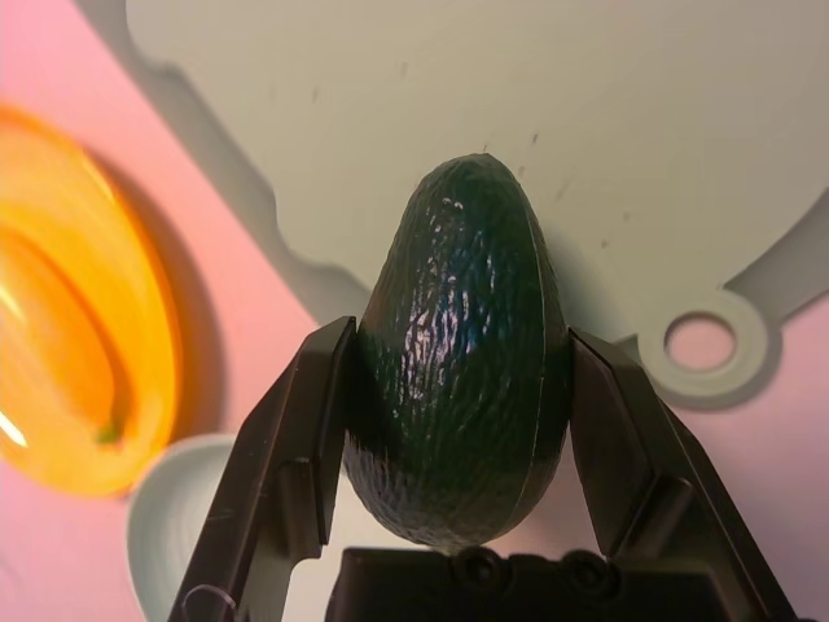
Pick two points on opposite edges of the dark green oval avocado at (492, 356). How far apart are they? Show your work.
Actual span ≈ 4.7 cm
Endpoints: (358, 341), (570, 366)
Span in the image = √((570 - 358)² + (366 - 341)²) = 213 px
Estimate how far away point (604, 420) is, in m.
0.101
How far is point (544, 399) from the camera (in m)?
0.103
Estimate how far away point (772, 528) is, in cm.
16.0
